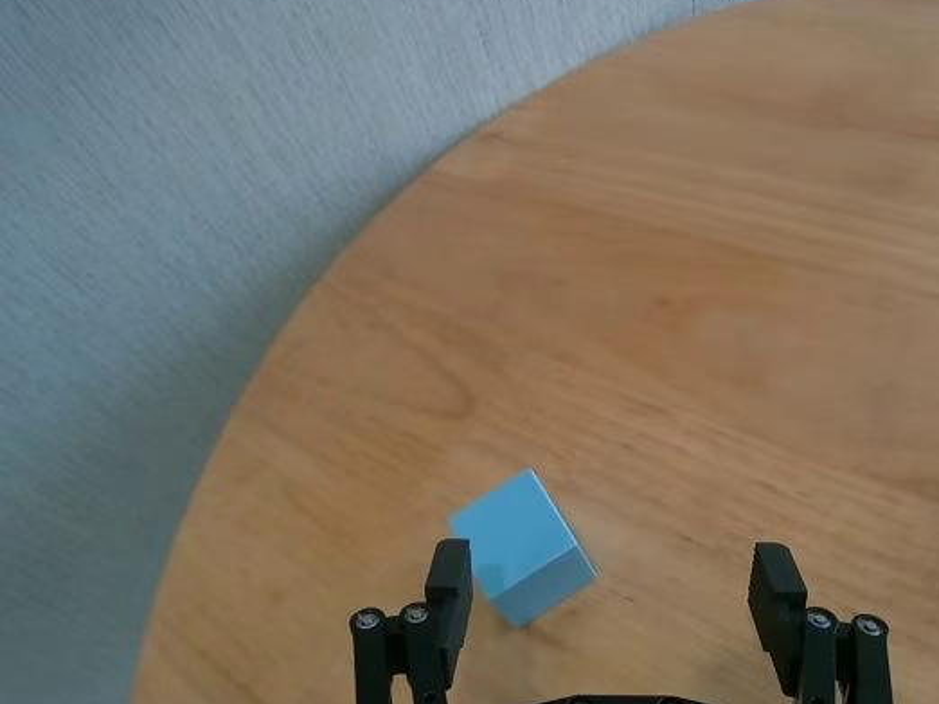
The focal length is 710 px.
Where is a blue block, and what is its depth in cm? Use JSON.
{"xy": [529, 560], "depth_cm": 19.9}
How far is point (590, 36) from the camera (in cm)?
36.7
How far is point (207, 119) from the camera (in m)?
0.300
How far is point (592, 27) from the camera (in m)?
0.365
